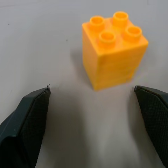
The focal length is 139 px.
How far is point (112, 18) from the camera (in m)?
0.092
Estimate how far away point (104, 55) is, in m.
0.074
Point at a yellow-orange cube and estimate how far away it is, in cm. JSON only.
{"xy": [114, 49], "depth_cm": 7.5}
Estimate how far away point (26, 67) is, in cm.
11.3
